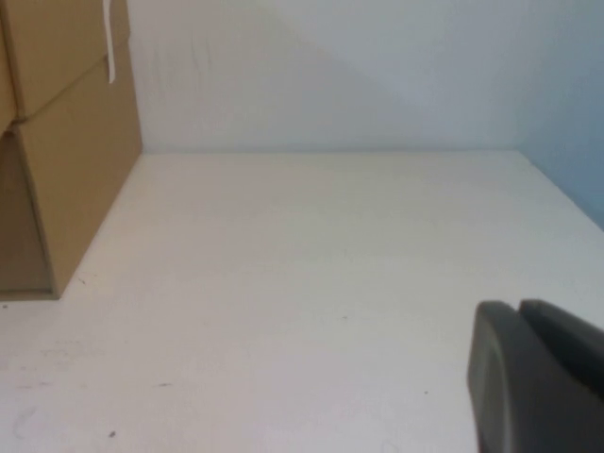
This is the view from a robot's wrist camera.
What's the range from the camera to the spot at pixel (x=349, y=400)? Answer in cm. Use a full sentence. Looking through the camera, the spot at pixel (x=349, y=400) is about 36.0 centimetres away.
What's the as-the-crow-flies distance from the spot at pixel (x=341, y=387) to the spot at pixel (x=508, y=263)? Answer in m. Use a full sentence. The estimated distance from the spot at pixel (x=508, y=263) to the spot at pixel (x=341, y=387) is 0.219 metres.
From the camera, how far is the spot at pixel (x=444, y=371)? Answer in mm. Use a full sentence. The range from the camera to the spot at pixel (x=444, y=371) is 383 millimetres.
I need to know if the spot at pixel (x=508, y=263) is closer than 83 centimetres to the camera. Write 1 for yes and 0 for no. 1
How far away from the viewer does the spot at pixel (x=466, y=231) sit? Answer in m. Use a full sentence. From where the picture was taken, the spot at pixel (x=466, y=231) is about 0.559 metres away.
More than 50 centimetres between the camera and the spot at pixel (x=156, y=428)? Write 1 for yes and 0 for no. 0
